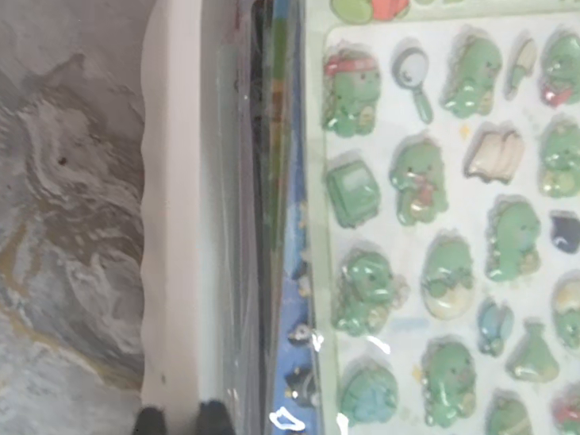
**What's the camera depth reading for the blue penguin sheet @ [292, 430]? A rough figure will do.**
0.13 metres.

**Pixel [516, 352] further away than pixel [320, 215]?**
Yes.

**What's the straight distance from the blue penguin sheet @ [292, 430] over to pixel [516, 352]? A rough figure will do.**
0.06 metres.

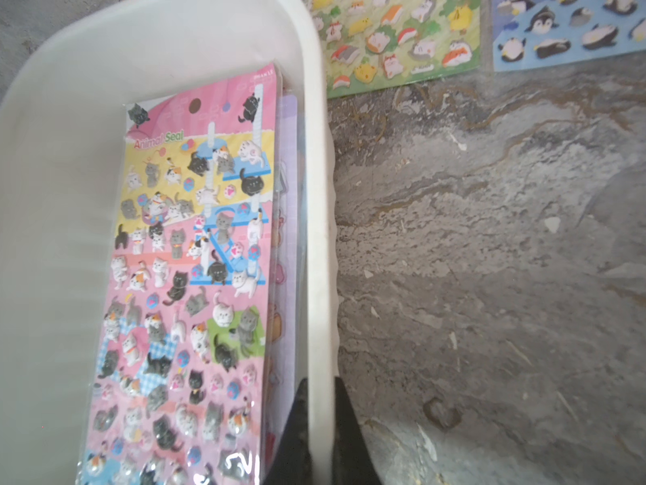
**What's the camera depth reading for the white storage box @ [35, 188]? A rough figure will do.**
0.13 metres.

**Pixel [158, 356] further away than pixel [551, 422]?**
Yes.

**What's the straight distance from pixel [158, 356] over to the white storage box @ [35, 188]? A rough figure will do.**
0.10 metres.

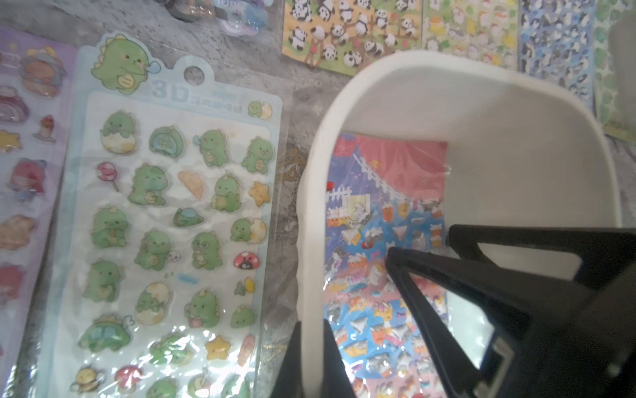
**What's the camera depth reading for the green dinosaur sheet @ [173, 224]? A rough figure will do.**
0.11 metres.

**The panda sheet @ [346, 30] further away than pixel [461, 13]?**
No.

**What's the straight distance from the panda sheet @ [346, 30] over to the green dinosaur sheet @ [173, 224]? A rough figure will do.**
0.15 metres.

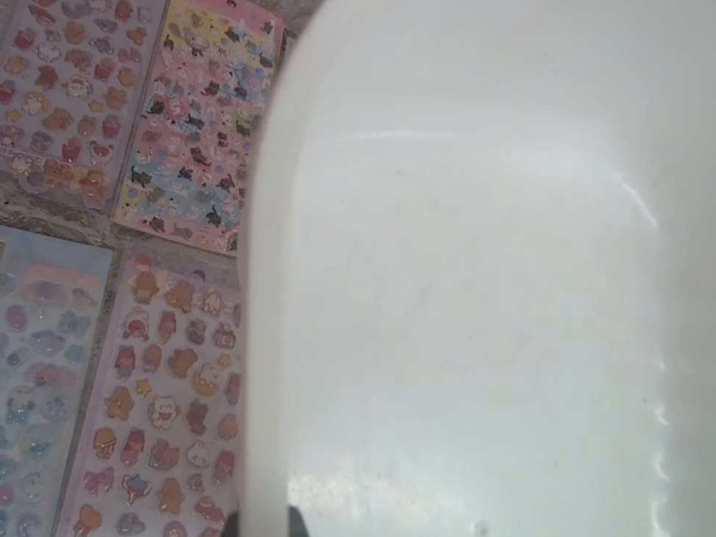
**What's the camera depth reading for pixel [629, 494]? A rough figure will do.**
0.16 metres.

**Pixel [479, 287] further away than pixel [84, 188]?**
No.

**What's the straight distance from pixel [479, 287] over to pixel [4, 484]? A rough figure will do.**
0.25 metres.

